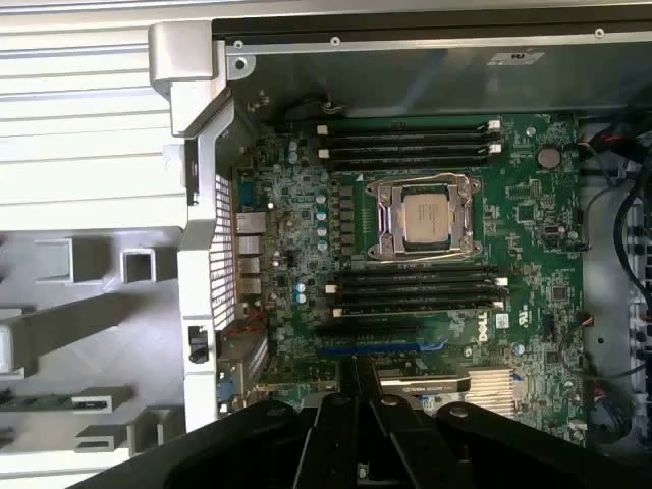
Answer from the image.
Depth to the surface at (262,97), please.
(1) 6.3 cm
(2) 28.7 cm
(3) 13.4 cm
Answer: 2
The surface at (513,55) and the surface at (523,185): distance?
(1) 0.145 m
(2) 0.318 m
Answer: 1
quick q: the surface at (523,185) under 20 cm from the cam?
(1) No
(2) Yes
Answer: 1
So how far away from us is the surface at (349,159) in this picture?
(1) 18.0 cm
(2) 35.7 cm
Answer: 2
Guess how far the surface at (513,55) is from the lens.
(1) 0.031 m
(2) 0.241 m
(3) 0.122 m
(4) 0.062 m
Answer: 2
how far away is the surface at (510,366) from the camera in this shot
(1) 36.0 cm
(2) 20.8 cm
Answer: 1
